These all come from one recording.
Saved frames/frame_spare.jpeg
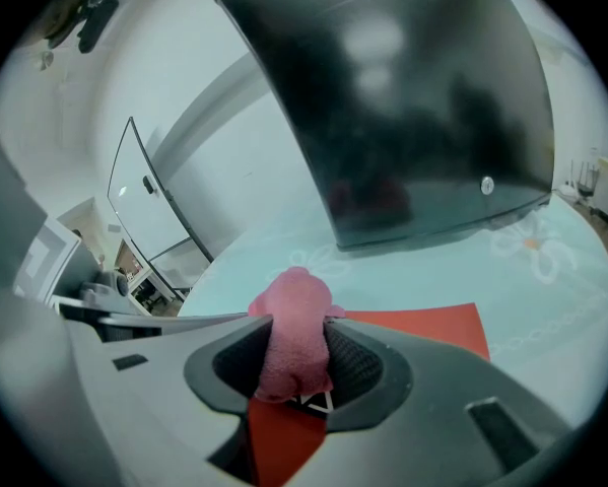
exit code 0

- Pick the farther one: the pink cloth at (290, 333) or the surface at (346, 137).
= surface at (346, 137)
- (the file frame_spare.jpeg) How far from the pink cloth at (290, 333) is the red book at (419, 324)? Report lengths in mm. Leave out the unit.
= 93
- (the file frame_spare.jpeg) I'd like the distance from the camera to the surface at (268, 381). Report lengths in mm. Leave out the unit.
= 78
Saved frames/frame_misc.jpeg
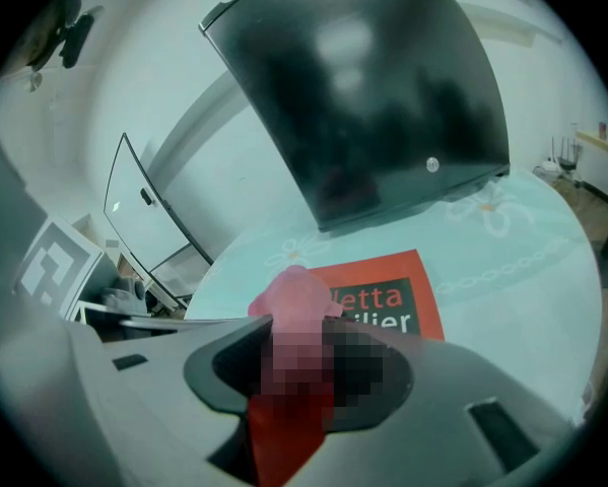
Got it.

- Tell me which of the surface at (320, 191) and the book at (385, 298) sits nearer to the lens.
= book at (385, 298)
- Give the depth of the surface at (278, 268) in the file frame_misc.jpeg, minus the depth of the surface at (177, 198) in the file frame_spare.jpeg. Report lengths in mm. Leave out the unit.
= -699
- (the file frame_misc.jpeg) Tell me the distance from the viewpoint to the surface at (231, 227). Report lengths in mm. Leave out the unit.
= 1064
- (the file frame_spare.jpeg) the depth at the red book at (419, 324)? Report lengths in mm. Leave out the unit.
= 90
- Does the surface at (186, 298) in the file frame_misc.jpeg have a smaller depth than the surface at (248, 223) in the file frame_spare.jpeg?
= No
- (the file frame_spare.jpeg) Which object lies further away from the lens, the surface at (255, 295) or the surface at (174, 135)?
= surface at (174, 135)
